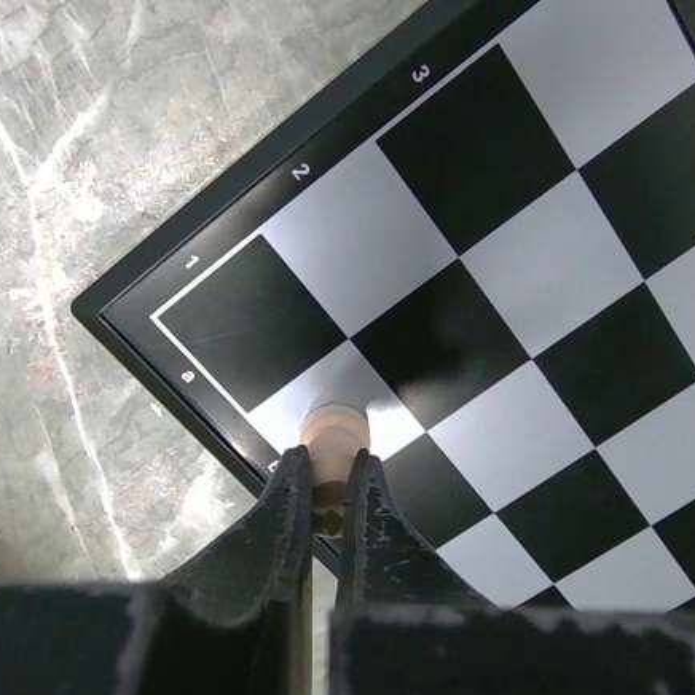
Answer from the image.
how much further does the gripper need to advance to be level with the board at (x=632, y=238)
~1.8 inches
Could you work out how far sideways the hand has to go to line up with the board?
2.6 inches to the right
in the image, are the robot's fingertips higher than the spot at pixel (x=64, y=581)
yes
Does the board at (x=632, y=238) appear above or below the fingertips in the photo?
above
